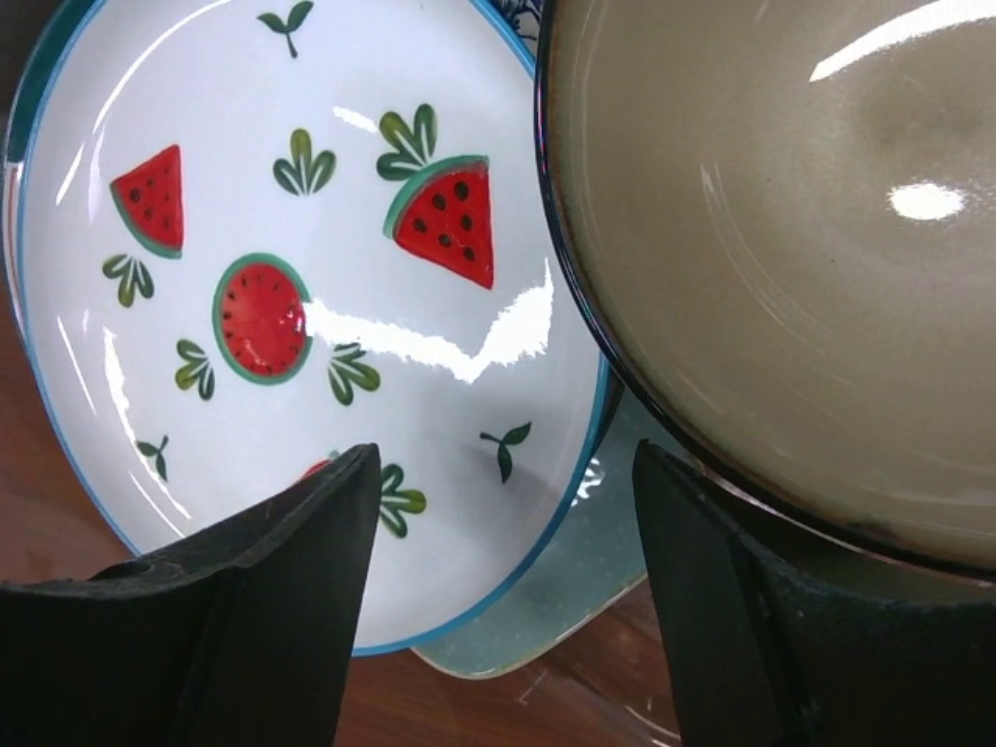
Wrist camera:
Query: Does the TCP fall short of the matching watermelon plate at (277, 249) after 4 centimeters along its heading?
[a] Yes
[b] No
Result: a
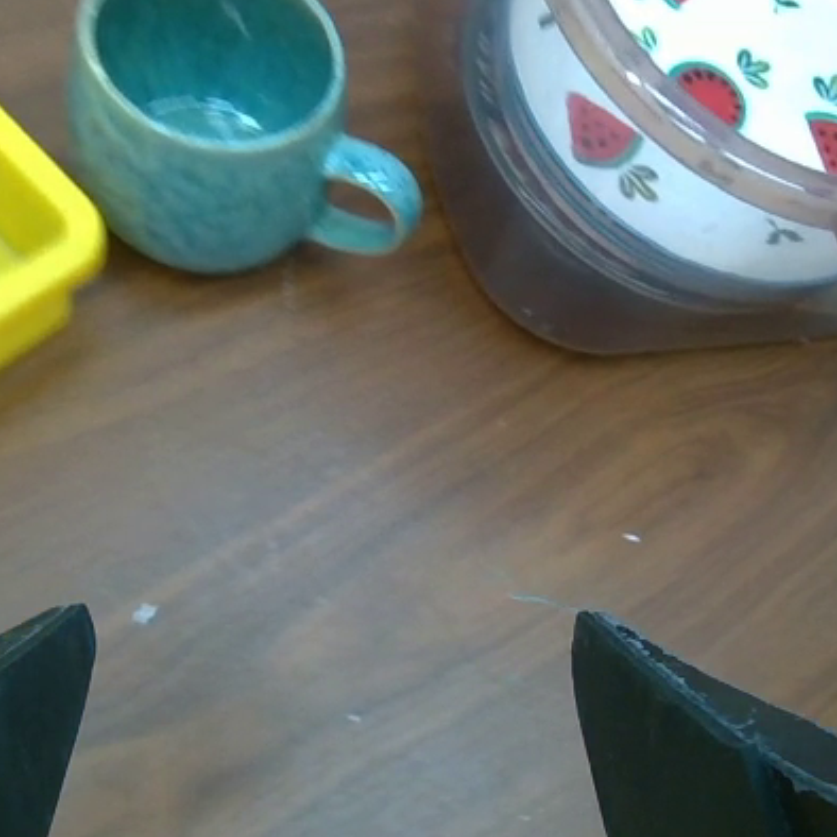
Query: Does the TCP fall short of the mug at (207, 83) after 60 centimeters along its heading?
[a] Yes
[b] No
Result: b
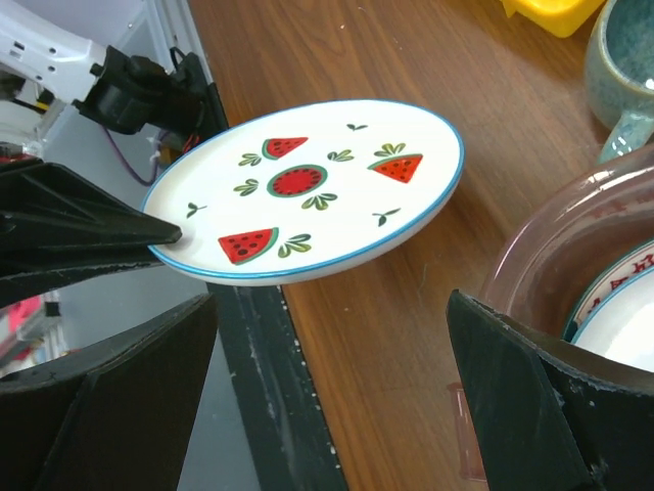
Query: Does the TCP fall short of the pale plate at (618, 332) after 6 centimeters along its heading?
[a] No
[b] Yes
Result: a
